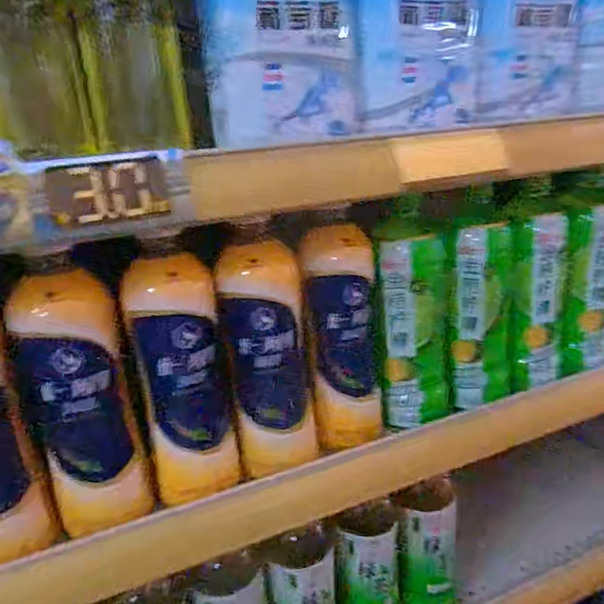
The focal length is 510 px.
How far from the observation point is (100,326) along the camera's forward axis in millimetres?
331

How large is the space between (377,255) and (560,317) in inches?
7.88

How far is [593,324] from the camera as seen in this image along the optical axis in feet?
1.610

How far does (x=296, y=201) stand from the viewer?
33.0 cm

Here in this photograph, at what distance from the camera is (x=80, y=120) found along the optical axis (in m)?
0.358

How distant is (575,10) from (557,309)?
24.6 centimetres

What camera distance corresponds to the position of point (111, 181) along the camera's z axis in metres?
0.275

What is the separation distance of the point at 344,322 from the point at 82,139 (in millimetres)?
232

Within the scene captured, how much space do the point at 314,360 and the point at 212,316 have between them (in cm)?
9.2

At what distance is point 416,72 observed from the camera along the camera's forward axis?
35.3cm

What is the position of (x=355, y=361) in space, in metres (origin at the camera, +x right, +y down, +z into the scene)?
(0.044, 0.048, 0.412)

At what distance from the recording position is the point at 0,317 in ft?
1.016

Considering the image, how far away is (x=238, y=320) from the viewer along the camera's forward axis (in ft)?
1.195

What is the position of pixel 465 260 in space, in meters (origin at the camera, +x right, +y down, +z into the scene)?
(0.136, -0.035, 0.424)

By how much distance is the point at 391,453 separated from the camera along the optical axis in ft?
1.418

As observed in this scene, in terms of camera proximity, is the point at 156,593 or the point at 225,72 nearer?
the point at 225,72

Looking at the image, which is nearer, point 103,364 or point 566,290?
point 103,364

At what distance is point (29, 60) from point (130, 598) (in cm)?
39.4

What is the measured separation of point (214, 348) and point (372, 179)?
0.159 meters

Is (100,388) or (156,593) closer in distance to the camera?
(100,388)

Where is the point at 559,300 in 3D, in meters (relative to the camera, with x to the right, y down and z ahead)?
(0.236, -0.001, 0.464)

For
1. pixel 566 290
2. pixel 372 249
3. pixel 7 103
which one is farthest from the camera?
pixel 566 290

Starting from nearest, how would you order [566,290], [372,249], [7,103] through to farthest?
[7,103] → [372,249] → [566,290]
